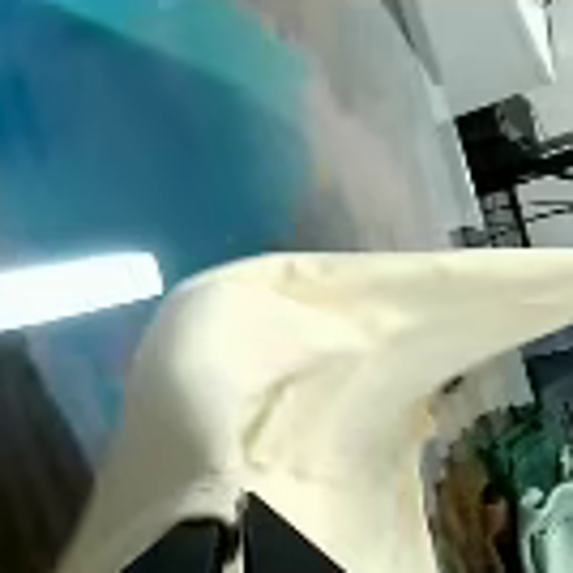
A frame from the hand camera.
point (523, 481) distance from lens (centimeters) = 100.8
far object point (91, 262) vs point (408, 211) = point (408, 211)
distance from camera to point (87, 207) (centimeters) = 51.9
distance from camera to point (19, 160) (centimeters) = 48.1
camera-nearest of point (23, 292) and point (305, 215) = point (23, 292)
true distance point (19, 160) to point (408, 211) (centimeters) = 59.5
